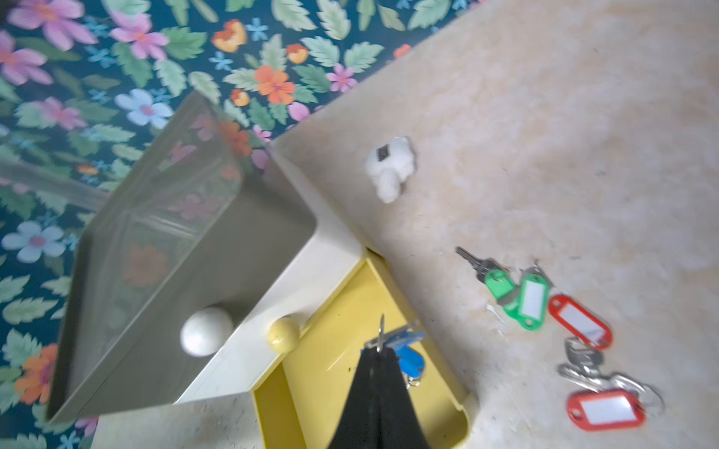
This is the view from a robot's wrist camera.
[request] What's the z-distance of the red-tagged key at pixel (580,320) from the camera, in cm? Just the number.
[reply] 21.7
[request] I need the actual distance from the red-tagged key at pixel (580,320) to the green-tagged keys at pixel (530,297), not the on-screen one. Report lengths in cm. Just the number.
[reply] 3.9
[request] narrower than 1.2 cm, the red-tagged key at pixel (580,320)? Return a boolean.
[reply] false
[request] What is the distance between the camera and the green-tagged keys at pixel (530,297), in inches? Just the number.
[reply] 9.3
